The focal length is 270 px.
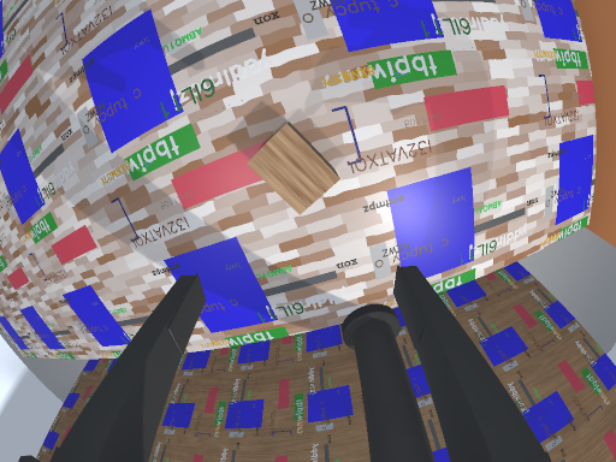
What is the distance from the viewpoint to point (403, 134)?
0.28 meters

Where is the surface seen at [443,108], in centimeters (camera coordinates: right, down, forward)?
(15.6, -14.1, 26.2)

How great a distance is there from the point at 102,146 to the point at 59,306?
0.40 meters

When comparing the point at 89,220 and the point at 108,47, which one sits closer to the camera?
the point at 108,47

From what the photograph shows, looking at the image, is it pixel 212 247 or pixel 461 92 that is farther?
pixel 212 247

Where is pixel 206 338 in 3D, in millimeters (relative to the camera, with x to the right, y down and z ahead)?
(-170, 180, 405)

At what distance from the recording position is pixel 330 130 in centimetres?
27.4

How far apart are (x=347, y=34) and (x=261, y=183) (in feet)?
0.63

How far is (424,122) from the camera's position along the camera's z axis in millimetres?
270

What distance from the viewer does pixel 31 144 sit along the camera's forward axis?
250mm

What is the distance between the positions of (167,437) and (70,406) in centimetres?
60.4

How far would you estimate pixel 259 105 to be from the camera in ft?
0.86

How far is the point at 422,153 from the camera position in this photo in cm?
28.5

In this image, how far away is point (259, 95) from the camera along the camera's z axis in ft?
0.84

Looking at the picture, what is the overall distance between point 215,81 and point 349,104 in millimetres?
146

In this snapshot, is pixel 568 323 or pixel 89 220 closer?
pixel 89 220

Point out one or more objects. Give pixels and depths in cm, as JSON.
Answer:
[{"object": "block", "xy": [294, 169], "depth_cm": 24.4}]

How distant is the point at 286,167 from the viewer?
9.58 inches
